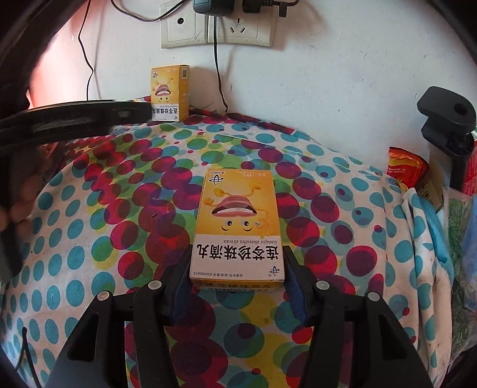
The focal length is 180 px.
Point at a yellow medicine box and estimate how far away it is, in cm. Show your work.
Position in the image: (238, 224)
Edge pixels: (196, 226), (279, 229)
Span in pixels = √((279 − 196)² + (229 − 226)²) = 83 px
Actual span ≈ 4.9 cm
Depth = focal length × actual span ÷ span in pixels = 180 × 4.9 ÷ 83 = 10.6 cm
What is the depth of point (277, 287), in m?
0.09
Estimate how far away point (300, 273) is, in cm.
8.1
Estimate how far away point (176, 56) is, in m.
0.20
